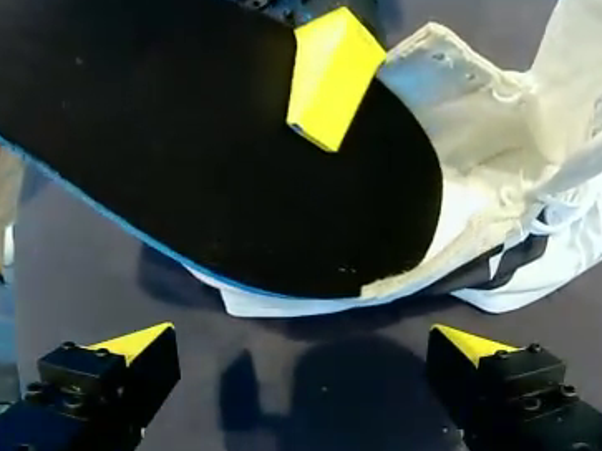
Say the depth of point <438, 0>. 10.6 inches
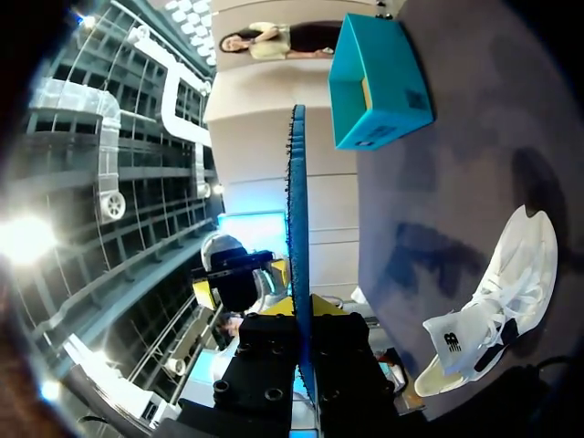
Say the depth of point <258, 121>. 57.4 inches
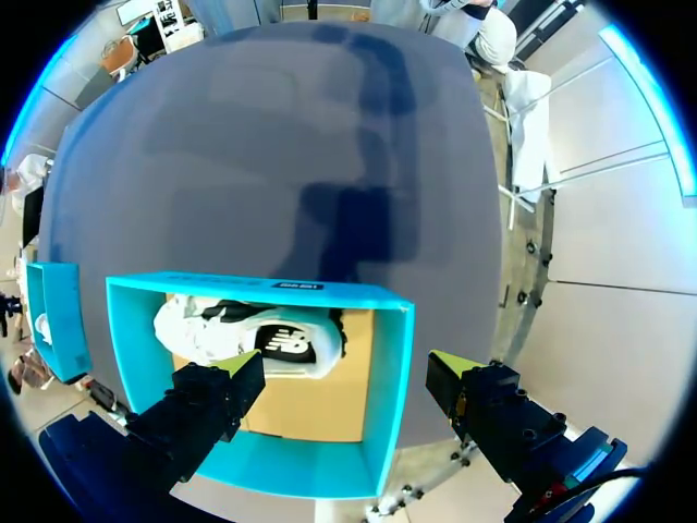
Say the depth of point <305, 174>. 12.9 inches
